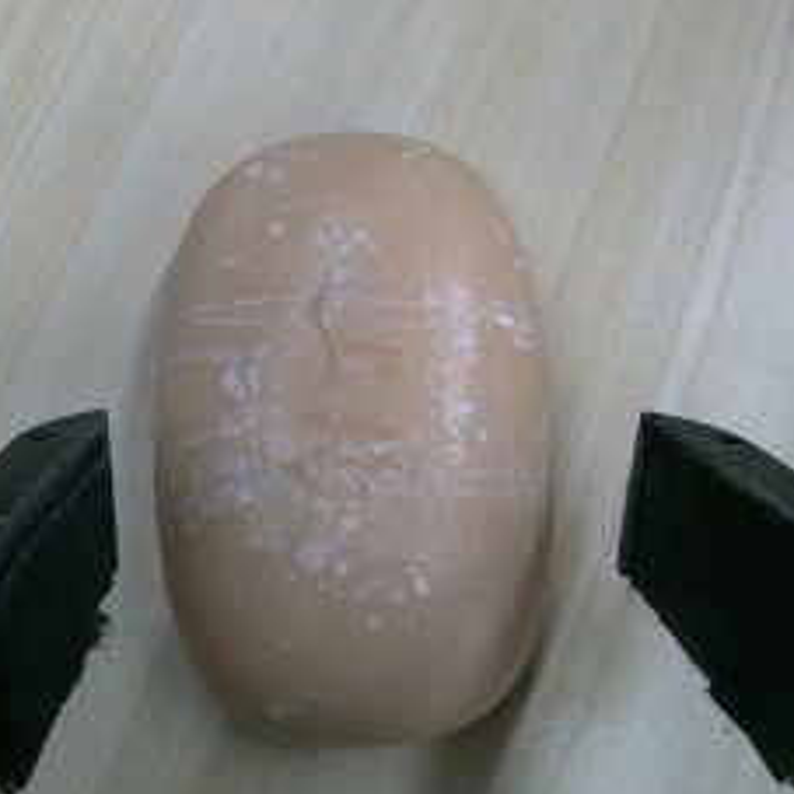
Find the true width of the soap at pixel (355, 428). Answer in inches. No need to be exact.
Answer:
roughly 2 in
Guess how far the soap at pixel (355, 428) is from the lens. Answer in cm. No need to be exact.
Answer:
It's roughly 10 cm from the lens.
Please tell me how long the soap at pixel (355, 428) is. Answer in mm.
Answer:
89 mm, roughly.
